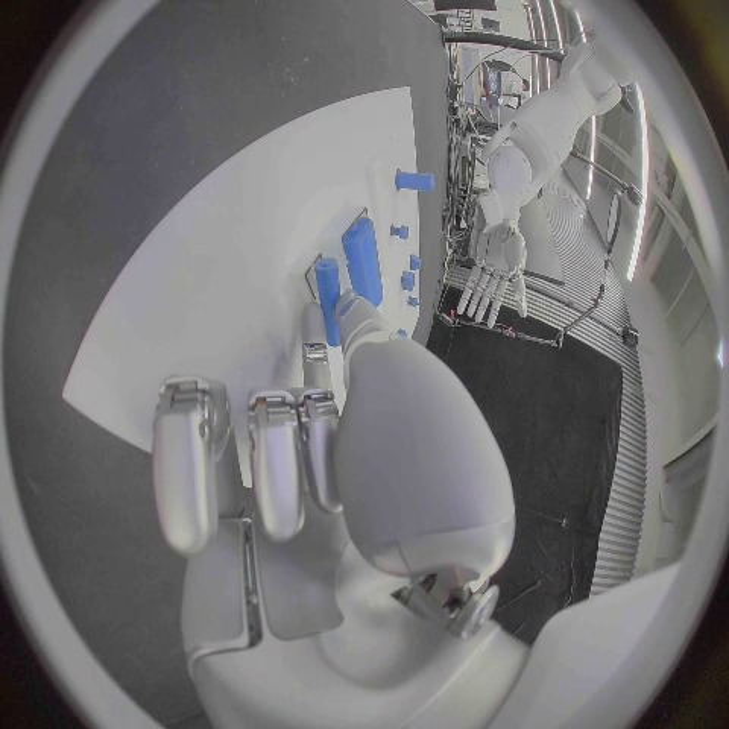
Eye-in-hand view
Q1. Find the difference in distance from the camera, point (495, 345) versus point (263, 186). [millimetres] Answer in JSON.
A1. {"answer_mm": 917}

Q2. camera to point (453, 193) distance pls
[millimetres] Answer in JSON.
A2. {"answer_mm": 551}

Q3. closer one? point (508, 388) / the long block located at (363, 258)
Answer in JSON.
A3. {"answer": "long block located at (363, 258)"}

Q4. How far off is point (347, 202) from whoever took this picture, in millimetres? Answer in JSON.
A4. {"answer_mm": 148}

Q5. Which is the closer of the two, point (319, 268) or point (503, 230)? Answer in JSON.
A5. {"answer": "point (319, 268)"}

